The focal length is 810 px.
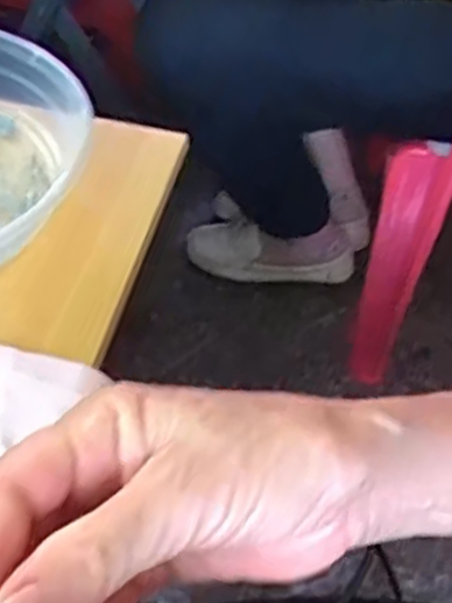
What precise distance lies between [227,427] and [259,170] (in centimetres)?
86.1

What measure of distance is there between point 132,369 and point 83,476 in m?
0.818

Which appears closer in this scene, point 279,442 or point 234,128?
point 279,442

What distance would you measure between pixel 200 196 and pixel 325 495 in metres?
0.916

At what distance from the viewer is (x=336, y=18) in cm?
78.9

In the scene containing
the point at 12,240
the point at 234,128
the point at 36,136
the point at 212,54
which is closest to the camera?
the point at 12,240

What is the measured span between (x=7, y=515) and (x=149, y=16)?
2.573 feet

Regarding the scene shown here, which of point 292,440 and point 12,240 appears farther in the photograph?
point 12,240

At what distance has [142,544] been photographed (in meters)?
0.218

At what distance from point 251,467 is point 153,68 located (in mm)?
831

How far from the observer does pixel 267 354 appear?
1065mm

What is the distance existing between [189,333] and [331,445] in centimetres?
83.9

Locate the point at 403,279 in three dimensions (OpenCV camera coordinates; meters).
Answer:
(0.212, -0.025, 0.966)

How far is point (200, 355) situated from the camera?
1.070 meters

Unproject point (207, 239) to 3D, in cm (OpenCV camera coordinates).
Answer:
(-2.5, -8.7, 113.5)

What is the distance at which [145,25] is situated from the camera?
0.925 metres

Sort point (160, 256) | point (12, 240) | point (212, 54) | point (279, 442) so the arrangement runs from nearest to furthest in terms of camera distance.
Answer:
point (279, 442) < point (12, 240) < point (212, 54) < point (160, 256)

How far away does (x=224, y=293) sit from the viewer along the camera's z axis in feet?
3.651

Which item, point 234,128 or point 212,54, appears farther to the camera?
point 234,128

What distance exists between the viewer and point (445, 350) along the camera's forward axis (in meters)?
1.019

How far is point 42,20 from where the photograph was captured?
1021mm

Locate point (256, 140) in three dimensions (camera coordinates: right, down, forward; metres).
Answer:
(0.039, -0.202, 1.020)

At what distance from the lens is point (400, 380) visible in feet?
3.414
